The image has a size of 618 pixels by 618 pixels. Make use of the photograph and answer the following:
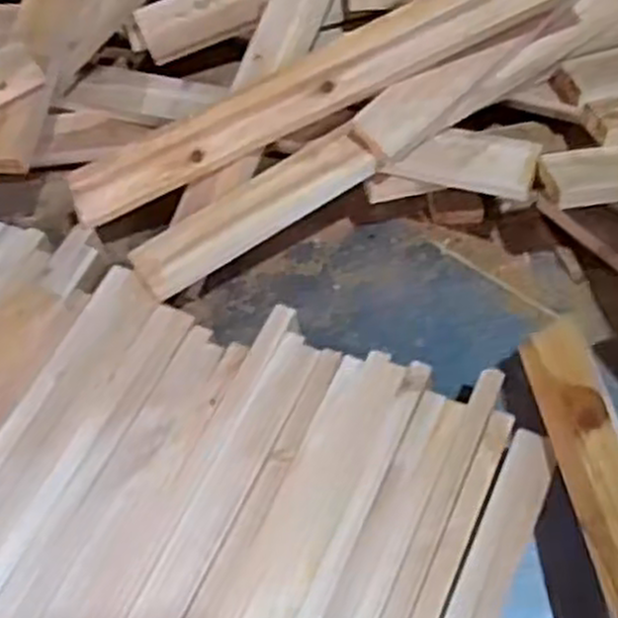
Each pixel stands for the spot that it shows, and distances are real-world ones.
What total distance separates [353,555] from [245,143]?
1.238 ft

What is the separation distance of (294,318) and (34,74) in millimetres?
329

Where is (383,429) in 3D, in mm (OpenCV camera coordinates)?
(61, 99, 622)

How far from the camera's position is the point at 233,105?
0.723 metres

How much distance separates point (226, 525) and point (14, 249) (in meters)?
0.348

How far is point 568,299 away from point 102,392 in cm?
44.2

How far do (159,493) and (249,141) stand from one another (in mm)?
324

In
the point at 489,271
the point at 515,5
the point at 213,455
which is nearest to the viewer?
the point at 213,455

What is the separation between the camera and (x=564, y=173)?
68.2 centimetres

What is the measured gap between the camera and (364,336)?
740 millimetres

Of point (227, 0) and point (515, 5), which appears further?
point (227, 0)

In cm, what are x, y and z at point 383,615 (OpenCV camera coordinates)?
(5.4, 22.2, 53.6)

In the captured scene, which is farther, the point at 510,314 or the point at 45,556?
the point at 510,314

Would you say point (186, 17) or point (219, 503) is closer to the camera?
point (219, 503)

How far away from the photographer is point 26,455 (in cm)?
62.4

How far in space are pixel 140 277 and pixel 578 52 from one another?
0.455 meters

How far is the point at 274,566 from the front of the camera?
0.563 metres

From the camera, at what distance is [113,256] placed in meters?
0.793

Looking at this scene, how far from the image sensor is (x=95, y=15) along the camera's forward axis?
839 millimetres

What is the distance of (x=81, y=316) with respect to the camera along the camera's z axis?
0.698 meters

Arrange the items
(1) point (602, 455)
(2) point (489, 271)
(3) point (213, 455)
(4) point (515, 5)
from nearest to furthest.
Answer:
(1) point (602, 455) < (3) point (213, 455) < (4) point (515, 5) < (2) point (489, 271)

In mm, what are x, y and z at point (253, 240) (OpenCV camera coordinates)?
(-48, -57, 711)

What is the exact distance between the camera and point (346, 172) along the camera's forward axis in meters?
0.726
